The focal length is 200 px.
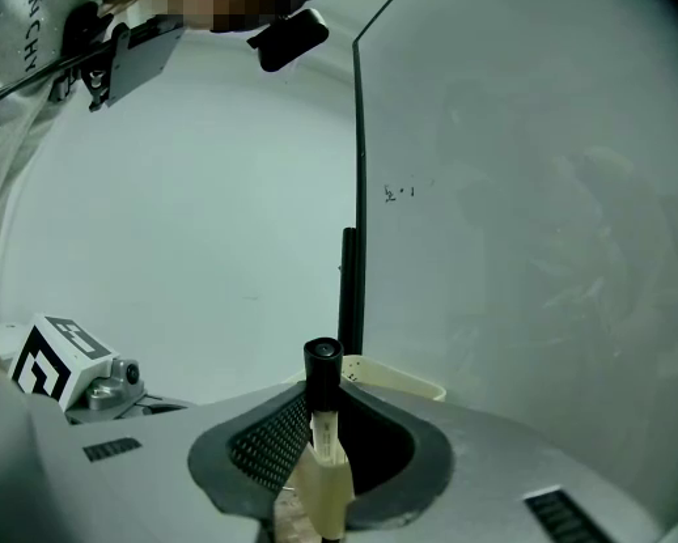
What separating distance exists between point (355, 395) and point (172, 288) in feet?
3.856

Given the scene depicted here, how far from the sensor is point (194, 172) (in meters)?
0.923

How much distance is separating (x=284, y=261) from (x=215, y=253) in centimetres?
40.6

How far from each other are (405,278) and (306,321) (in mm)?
1090

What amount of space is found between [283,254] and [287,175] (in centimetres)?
53.3

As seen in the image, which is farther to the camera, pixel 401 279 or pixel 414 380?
pixel 401 279

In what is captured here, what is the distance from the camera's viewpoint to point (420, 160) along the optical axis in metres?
0.201

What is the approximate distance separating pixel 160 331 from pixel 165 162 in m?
0.982

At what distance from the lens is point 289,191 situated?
1.218 m

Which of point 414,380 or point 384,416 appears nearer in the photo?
point 384,416

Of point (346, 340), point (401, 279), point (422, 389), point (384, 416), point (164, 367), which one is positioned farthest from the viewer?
point (164, 367)

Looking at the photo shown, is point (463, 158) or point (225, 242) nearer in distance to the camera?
point (463, 158)

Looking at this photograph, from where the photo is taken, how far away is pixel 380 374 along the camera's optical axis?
0.638 ft

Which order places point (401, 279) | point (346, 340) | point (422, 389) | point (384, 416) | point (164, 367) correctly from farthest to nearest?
point (164, 367), point (346, 340), point (401, 279), point (422, 389), point (384, 416)

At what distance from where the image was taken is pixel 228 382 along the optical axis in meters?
0.946

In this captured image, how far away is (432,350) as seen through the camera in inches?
6.41

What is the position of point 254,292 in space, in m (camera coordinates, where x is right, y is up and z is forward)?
(-0.484, -0.119, 1.068)

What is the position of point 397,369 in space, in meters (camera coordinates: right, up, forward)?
(0.061, -0.099, 0.186)

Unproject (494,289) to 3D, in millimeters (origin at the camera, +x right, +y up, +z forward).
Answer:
(117, -13, 130)

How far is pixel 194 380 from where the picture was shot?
85.7 cm

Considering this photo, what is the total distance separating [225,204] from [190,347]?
32.94 inches

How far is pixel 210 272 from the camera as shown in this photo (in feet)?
3.116

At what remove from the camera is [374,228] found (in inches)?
9.97
